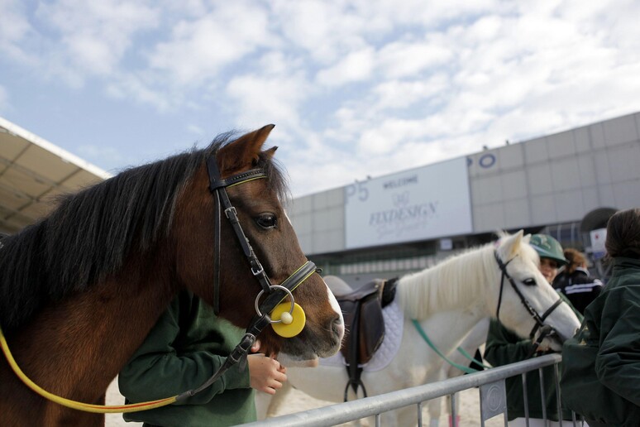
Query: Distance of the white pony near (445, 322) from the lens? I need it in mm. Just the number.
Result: 2216
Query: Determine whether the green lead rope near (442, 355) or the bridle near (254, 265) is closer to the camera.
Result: bridle
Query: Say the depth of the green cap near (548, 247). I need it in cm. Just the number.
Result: 240.9
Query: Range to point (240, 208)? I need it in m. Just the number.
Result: 1.122
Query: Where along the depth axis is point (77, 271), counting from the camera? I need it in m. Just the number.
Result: 1.055
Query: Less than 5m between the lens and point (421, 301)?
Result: yes
